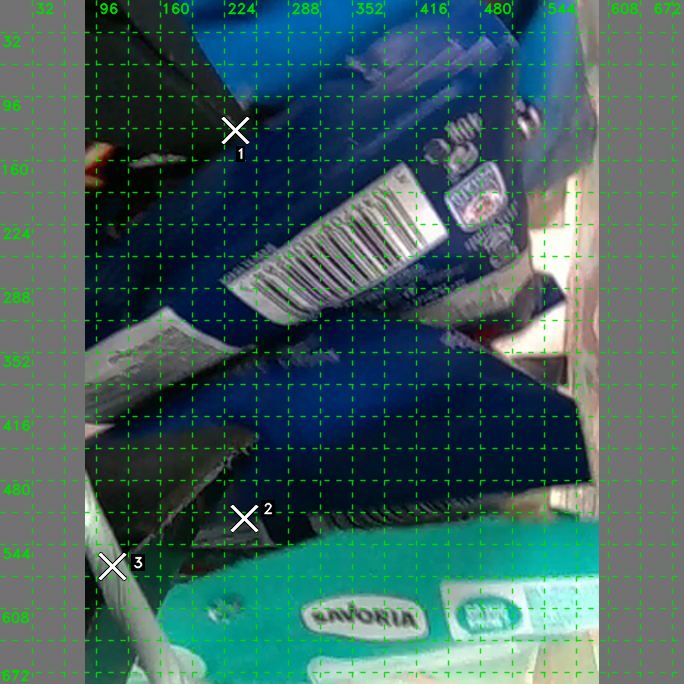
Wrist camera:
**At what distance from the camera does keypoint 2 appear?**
5.3 inches, roughly.

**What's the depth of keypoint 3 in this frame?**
About 3.0 inches.

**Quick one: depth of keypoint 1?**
Close to 4.8 inches.

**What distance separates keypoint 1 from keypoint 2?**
Best guess: 2.7 inches.

